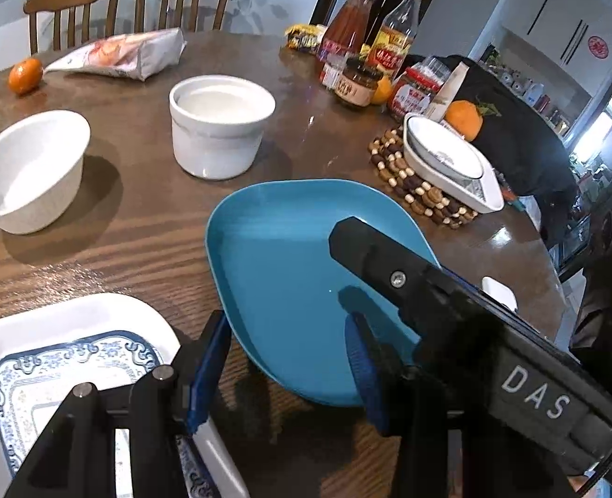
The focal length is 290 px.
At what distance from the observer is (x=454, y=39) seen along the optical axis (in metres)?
1.694

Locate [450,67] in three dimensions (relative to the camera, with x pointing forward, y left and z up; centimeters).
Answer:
(61.3, -41.4, 50.7)

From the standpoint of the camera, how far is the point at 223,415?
0.125 m

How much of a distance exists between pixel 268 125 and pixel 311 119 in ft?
0.208

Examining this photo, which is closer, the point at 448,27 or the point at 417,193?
the point at 417,193

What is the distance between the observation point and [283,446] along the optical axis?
4.90 inches

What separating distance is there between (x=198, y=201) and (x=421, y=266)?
169 mm

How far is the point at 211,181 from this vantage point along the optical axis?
21.5 centimetres

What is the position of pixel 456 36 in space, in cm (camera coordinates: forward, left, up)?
(166.2, -129.4, 177.0)

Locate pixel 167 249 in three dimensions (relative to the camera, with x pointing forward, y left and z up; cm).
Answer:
(16.9, 8.9, -0.1)

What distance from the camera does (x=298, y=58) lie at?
1.552 ft

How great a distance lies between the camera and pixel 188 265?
0.168 meters

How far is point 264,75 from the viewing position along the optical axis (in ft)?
1.226

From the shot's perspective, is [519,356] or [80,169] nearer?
[519,356]

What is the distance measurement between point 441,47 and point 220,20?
78.80 inches

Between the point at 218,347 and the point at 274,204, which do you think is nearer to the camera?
the point at 218,347

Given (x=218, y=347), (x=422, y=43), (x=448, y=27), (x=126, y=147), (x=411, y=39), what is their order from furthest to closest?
(x=422, y=43) → (x=448, y=27) → (x=411, y=39) → (x=126, y=147) → (x=218, y=347)

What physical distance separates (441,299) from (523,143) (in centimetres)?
65.0

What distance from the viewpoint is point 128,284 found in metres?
0.147

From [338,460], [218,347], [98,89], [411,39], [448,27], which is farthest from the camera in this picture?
[448,27]

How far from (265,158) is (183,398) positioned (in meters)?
0.222

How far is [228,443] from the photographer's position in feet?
0.383

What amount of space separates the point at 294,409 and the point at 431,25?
9.584ft
